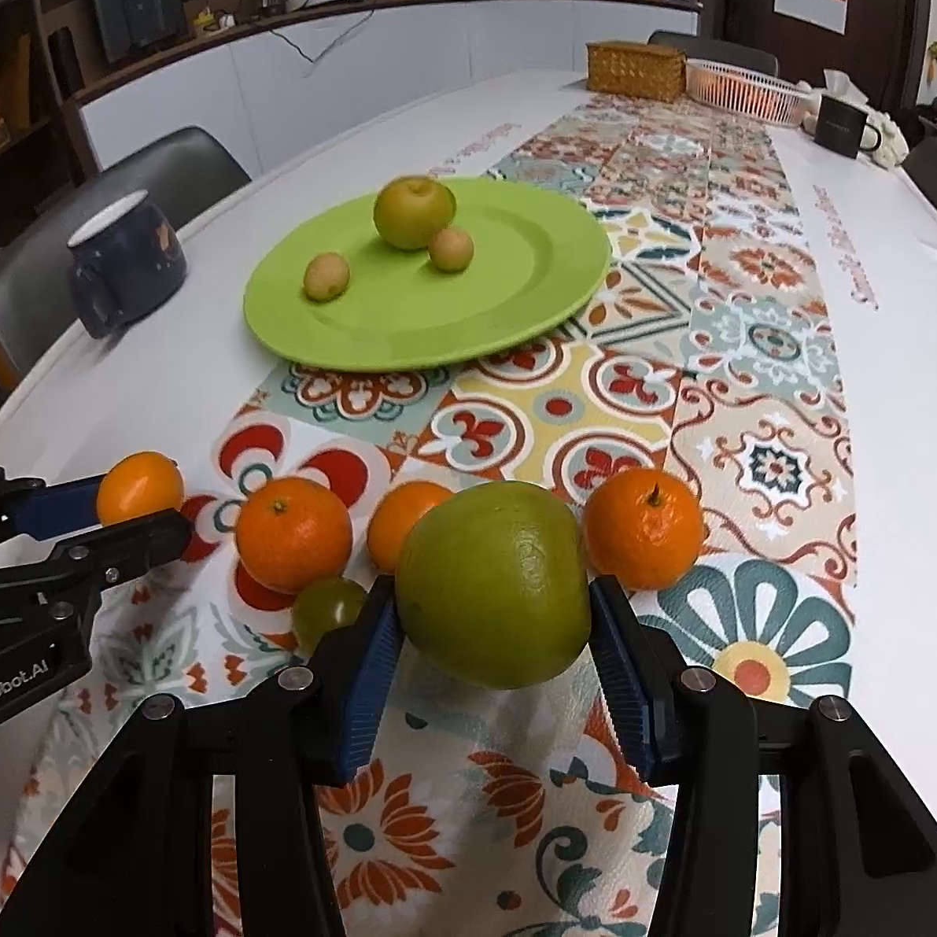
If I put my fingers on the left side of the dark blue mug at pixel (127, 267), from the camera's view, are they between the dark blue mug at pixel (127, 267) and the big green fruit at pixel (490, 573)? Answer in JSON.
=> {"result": "no"}
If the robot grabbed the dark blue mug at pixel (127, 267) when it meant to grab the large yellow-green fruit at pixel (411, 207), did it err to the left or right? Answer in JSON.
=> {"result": "left"}
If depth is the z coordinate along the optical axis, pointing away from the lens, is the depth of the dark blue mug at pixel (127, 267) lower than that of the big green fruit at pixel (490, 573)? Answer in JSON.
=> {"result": "no"}
